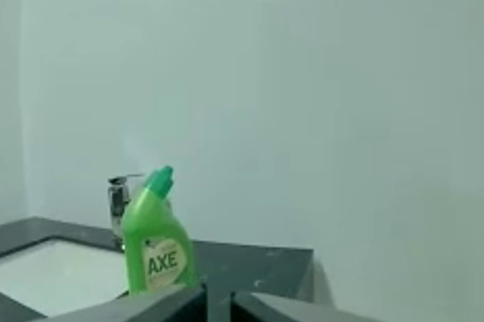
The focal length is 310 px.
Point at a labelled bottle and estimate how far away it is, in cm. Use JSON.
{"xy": [154, 233], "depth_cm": 34.6}
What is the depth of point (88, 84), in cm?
90.0
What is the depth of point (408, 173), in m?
0.579
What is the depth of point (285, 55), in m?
0.672
